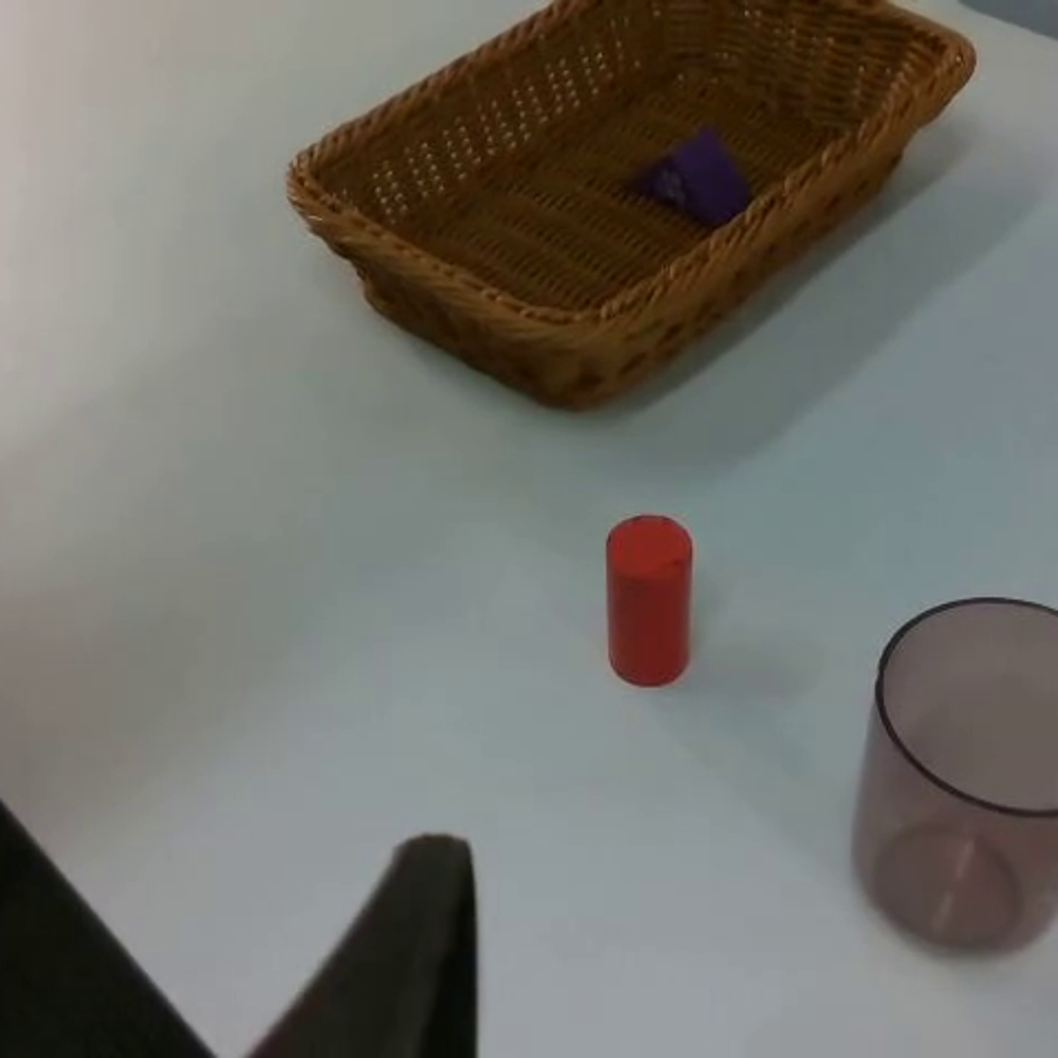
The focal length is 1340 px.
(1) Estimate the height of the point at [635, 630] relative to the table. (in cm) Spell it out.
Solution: Three centimetres
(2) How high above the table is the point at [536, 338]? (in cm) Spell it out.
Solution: Six centimetres
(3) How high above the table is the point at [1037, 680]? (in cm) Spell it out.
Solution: Eight centimetres
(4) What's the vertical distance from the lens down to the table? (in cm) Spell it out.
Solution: Thirty-nine centimetres
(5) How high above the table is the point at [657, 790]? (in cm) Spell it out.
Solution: Zero centimetres
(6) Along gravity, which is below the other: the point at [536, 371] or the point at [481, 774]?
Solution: The point at [481, 774]
